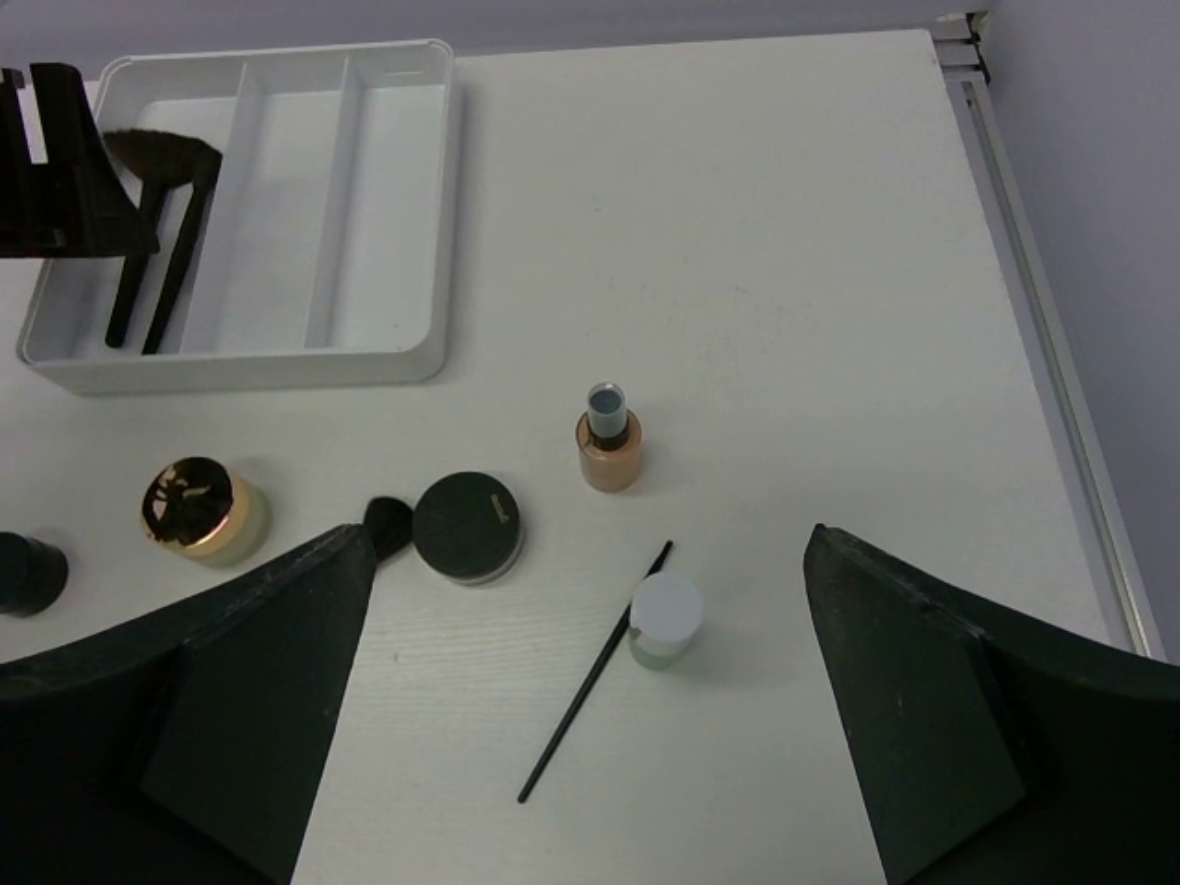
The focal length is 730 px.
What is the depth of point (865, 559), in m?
0.118
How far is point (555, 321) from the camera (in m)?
0.491
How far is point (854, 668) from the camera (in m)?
0.120
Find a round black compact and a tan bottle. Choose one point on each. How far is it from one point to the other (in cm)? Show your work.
Round black compact: at (469, 530), depth ≈ 41.5 cm
Tan bottle: at (609, 434), depth ≈ 37.8 cm
Offset across the image ≈ 9.5 cm
Depth offset = 41.5 - 37.8 = 3.7 cm
Distance = √(offset across the image² + depth offset²) = √(9.5² + 3.7²) = 10.2 cm
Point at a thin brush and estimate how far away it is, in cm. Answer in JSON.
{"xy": [587, 681], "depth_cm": 40.0}
